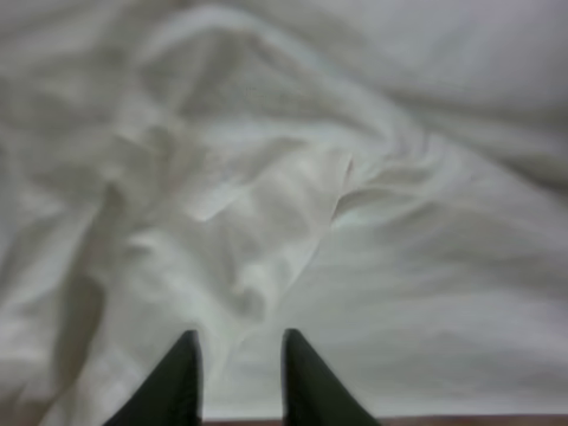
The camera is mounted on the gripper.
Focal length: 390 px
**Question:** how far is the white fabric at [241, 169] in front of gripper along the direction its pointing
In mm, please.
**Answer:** Close to 93 millimetres.

